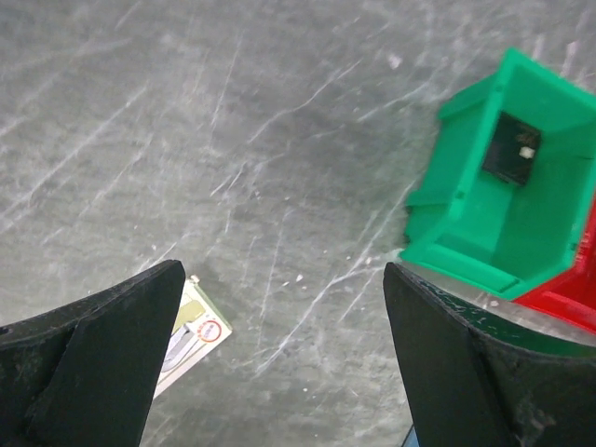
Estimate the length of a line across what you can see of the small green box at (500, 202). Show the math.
Real size ≈ 18.3 cm
Opposite edges: (471, 283), (548, 70)
Size in the image = √((548 - 471)² + (283 - 70)²) = 226 px
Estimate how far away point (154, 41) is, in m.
0.301
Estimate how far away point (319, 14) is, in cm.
32.9
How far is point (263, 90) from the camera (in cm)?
31.9
